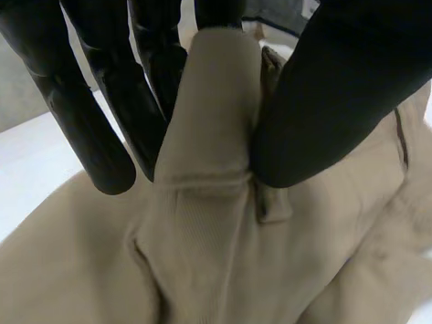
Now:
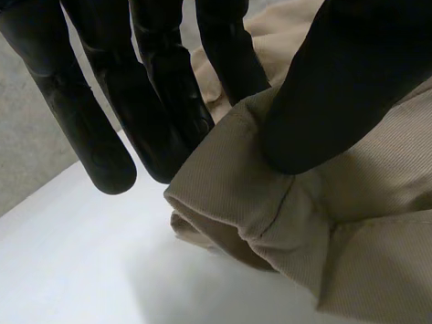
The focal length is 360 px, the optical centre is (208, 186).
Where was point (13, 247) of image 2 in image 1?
[40, 169]
